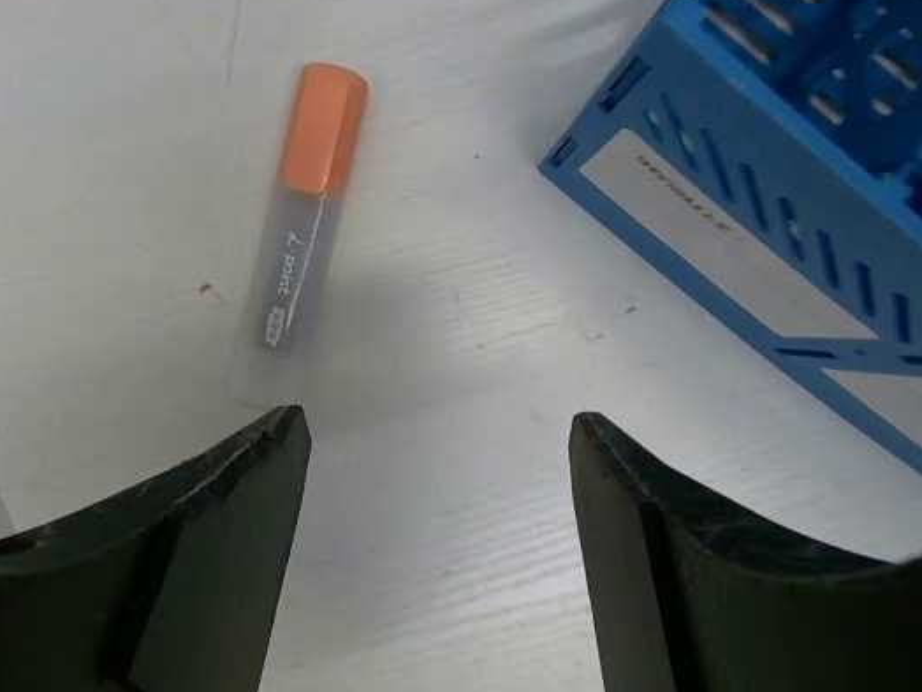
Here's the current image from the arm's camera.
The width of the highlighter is 24 millimeters.
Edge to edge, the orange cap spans 22 millimeters.
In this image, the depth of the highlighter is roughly 239 millimeters.
